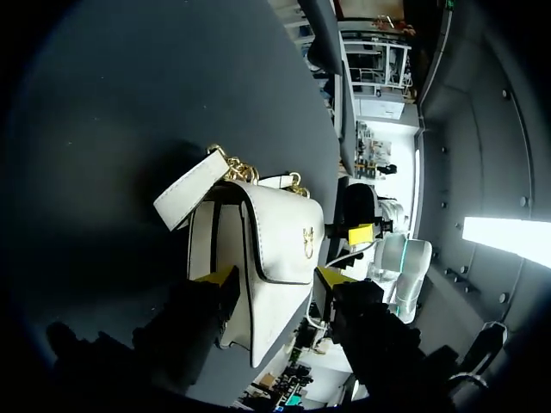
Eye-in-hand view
Q: camera to the small gold clasp at (307,237) distance pls
[A] 29 centimeters
[B] 12 centimeters
[C] 19 centimeters
A: [C]
Q: Need depth of the spot at pixel (363,121) from the camera.
[A] 487 centimeters
[B] 319 centimeters
[C] 746 centimeters
A: [A]
Q: From this vantage point, how far off is the spot at pixel (282,246)?
[A] 13 centimeters
[B] 26 centimeters
[C] 18 centimeters
[D] 9 centimeters
A: [A]
Q: Tell me the distance from the camera to the spot at pixel (278,55).
[A] 20 centimeters
[B] 10 centimeters
A: [A]
Q: does the spot at pixel (217,109) sit further than 7 centimeters away from the lens
[A] No
[B] Yes
A: [B]
Q: Taking depth into account, what's the distance between the spot at pixel (360,114) and the small gold clasp at (307,237)?
[A] 1097 centimeters
[B] 297 centimeters
[C] 571 centimeters
A: [C]
Q: Give the depth of the spot at pixel (360,114) relative to the camera.
[A] 128 centimeters
[B] 298 centimeters
[C] 195 centimeters
[D] 454 centimeters
A: [D]
Q: What depth does the camera see the spot at pixel (235,163) at?
[A] 19 centimeters
[B] 5 centimeters
[C] 8 centimeters
[D] 12 centimeters
A: [D]
